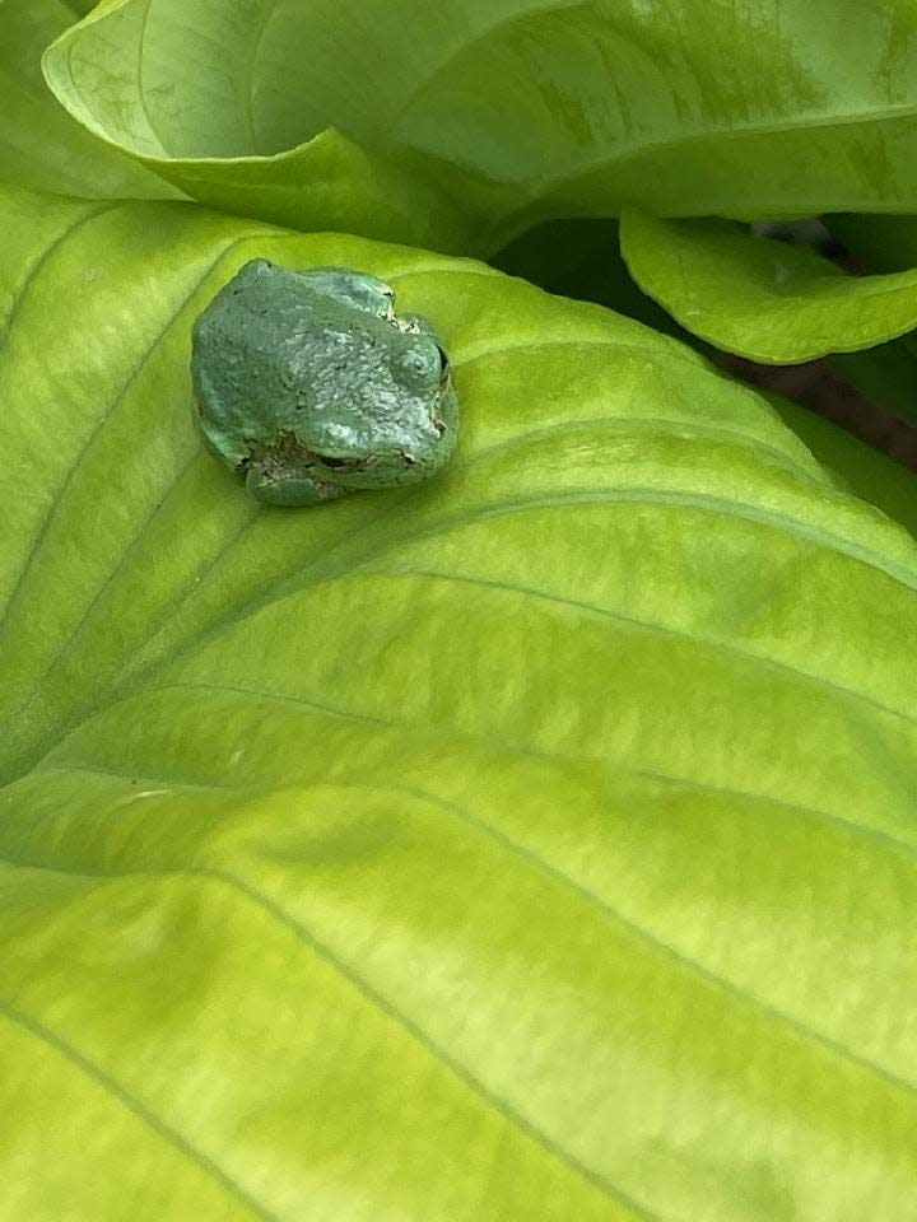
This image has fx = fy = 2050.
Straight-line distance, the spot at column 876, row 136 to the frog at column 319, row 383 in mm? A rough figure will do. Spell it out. Seventy-five millimetres
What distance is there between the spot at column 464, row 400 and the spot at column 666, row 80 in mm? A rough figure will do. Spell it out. Forty-seven millimetres
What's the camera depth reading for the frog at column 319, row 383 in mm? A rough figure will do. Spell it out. Two hundred sixty-one millimetres
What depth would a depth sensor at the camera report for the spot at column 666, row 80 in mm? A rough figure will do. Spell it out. Two hundred fifty-two millimetres
